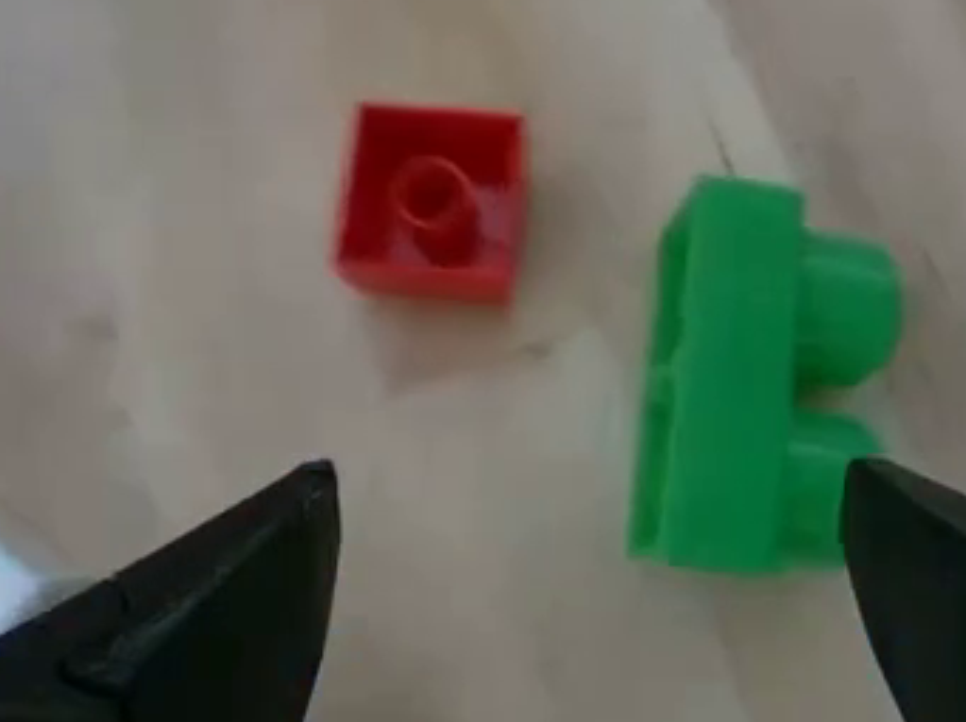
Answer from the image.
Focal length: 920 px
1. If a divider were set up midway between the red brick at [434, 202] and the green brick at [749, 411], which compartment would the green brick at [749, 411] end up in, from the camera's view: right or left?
Right
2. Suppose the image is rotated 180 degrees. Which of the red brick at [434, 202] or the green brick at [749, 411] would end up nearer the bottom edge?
The red brick
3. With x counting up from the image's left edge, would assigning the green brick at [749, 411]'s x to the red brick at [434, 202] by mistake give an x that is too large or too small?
Too large
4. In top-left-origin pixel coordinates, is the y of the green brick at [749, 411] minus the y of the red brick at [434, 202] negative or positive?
Positive
